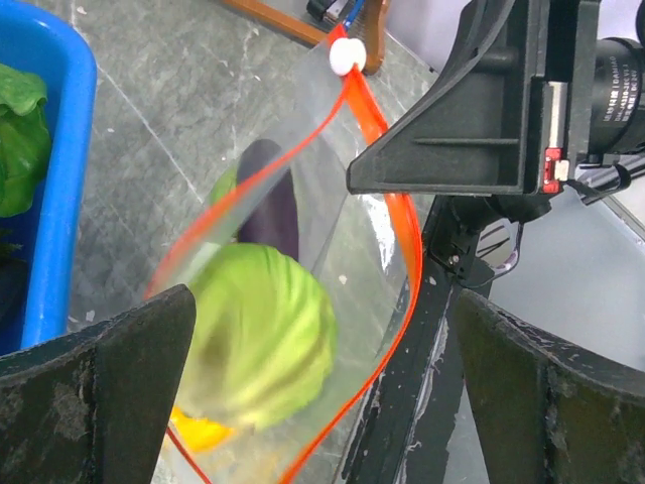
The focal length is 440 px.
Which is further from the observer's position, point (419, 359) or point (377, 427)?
point (419, 359)

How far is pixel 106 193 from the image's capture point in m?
0.40

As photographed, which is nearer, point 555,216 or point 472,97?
point 472,97

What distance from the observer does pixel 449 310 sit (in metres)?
0.53

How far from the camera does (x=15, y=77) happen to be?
10.58 inches

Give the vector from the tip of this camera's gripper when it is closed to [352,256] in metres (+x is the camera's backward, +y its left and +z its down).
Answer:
(-0.348, -0.034, -0.002)

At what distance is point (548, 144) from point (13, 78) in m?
0.30

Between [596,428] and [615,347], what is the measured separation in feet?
2.50

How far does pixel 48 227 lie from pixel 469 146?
23.0 cm

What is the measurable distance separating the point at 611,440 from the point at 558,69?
0.598 feet

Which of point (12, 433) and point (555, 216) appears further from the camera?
point (555, 216)

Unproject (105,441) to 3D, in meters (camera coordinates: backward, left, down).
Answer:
(-0.095, 0.047, 0.043)

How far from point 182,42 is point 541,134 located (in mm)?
437

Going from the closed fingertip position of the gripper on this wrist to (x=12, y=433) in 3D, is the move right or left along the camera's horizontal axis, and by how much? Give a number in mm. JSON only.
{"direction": "left", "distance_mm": 49}

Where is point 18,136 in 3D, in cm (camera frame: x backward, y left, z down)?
(-28.2, 19.3, -6.7)

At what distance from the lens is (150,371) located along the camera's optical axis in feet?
0.38

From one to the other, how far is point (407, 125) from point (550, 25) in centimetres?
7.8

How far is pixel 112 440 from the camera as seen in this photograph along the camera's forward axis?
98mm

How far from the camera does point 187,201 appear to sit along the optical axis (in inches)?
16.94

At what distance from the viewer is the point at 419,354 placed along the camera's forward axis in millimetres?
488

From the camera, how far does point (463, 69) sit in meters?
0.20

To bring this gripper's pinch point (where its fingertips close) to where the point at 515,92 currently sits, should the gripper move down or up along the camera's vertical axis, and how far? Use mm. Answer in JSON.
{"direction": "up", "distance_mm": 87}

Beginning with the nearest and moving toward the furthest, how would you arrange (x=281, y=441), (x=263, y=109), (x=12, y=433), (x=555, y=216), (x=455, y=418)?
1. (x=12, y=433)
2. (x=281, y=441)
3. (x=455, y=418)
4. (x=263, y=109)
5. (x=555, y=216)

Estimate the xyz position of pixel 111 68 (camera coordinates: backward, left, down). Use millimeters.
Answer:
(-444, 211, -174)

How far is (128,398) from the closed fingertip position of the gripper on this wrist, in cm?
6.7

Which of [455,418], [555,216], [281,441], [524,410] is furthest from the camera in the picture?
[555,216]

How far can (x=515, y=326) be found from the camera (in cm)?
10.3
